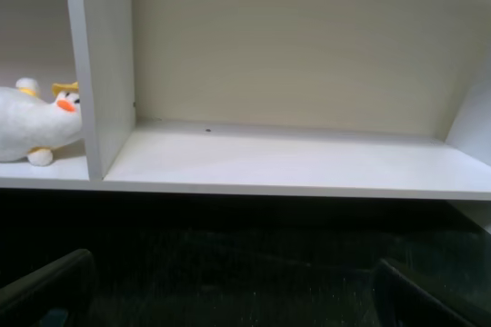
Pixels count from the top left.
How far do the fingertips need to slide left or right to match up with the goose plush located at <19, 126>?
Left: 216mm.

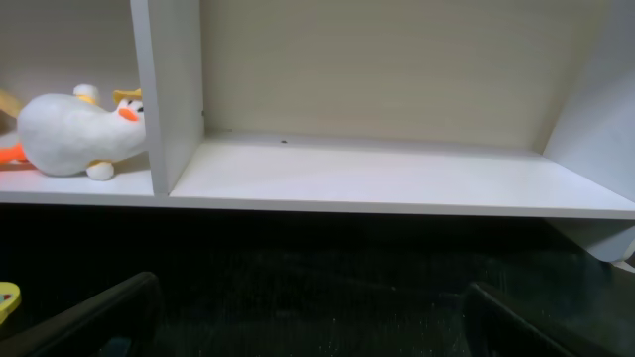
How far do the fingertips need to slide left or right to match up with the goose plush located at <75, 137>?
Left: 217mm.

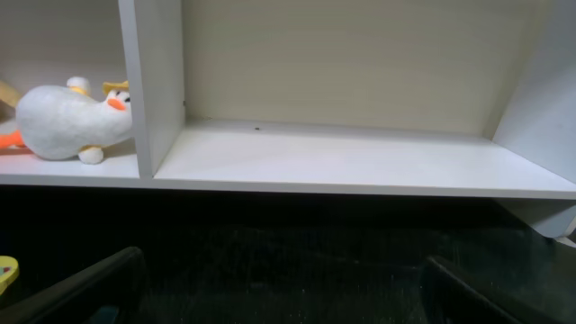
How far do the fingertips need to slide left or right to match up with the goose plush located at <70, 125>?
Left: 216mm.

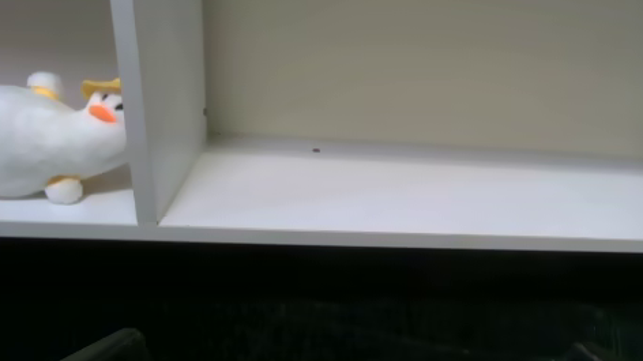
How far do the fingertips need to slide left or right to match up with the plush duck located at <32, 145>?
Left: 218mm.

